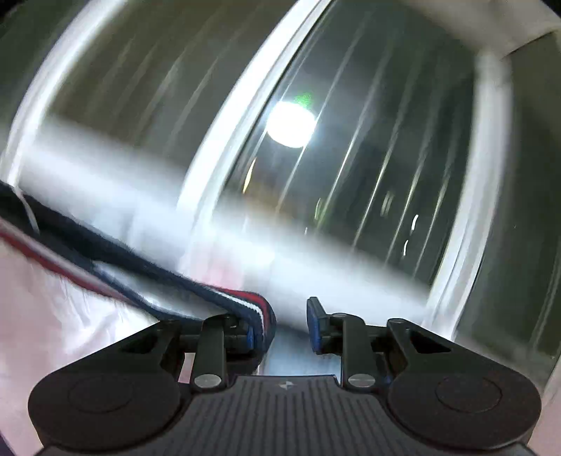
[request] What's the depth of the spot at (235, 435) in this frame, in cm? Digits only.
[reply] 3.8
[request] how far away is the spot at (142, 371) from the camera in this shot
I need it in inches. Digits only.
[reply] 2.1
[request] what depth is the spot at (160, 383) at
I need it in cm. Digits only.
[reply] 5.1
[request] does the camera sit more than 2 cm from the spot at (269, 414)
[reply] Yes
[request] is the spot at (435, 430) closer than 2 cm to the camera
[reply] No
